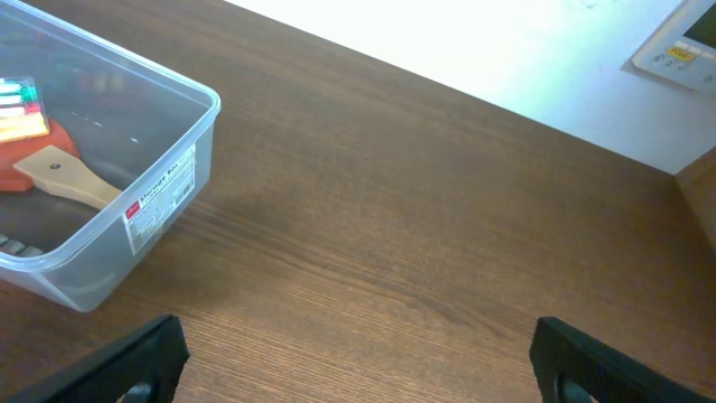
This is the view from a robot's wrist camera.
- Would you say the white label near (x=150, y=211) is less than 57 centimetres from the gripper's fingertips?
- Yes
- Along the direction of approach, how far does the orange-bladed spatula near (x=40, y=162) lie ahead of the tips?
- Around 22.2 centimetres forward.
- How far ahead, along the approach direction, is the wooden handle near (x=63, y=177) from the gripper fingers?
- 21.2 centimetres from the fingertips.
- Left/right offset of the wooden handle near (x=63, y=177) with respect to the end effector?
- 24.9 centimetres to the left, approximately.
- The gripper must shift which way to line up with the orange-bladed spatula near (x=40, y=162), left or right?
- For the orange-bladed spatula near (x=40, y=162), it's left.
